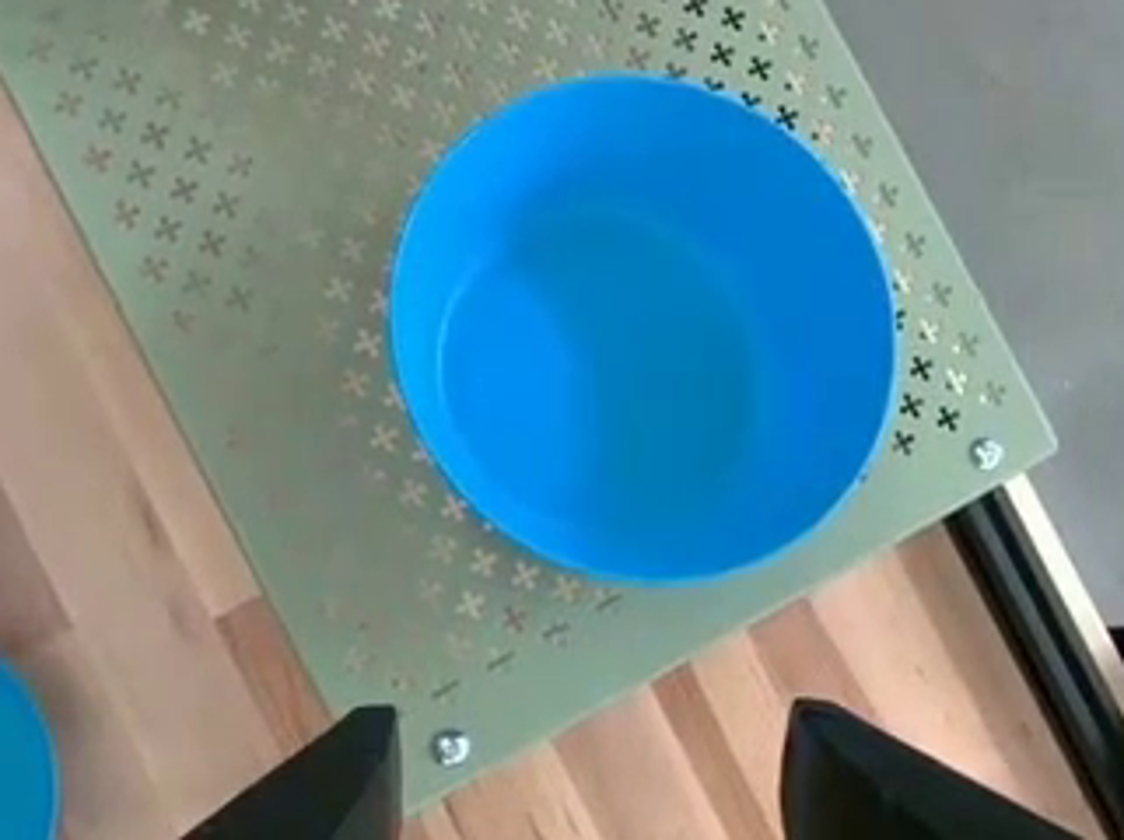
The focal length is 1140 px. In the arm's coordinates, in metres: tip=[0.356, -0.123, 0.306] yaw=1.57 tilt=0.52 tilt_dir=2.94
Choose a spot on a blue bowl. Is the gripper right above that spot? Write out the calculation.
Blue bowl: at (646, 320)
Spot straight below the gripper: (454, 735)
Gap right in the picture ≈ 0.051 m
Gap up in the picture ≈ 0.110 m
Picture right, in the arm's axes = (cos(yaw), sin(yaw)) = (cos(1.57), sin(1.57)) = (0.001, 1.000)
Picture up, in the arm's axes = (-sin(yaw), cos(yaw)) = (-1.000, 0.001)
Move = gap right × picture right + gap up × picture up = 0.051 × (0.001, 1.000) + 0.110 × (-1.000, 0.001) = (-0.110, 0.051) m
Goal = tip + move = (0.356, -0.123) + (-0.110, 0.051) = (0.246, -0.072) m
Distance to move = √((-0.110)² + 0.051²) = 0.121 m
Lined up (within 0.02 m)? 0.121 ≥ 0.02, so no
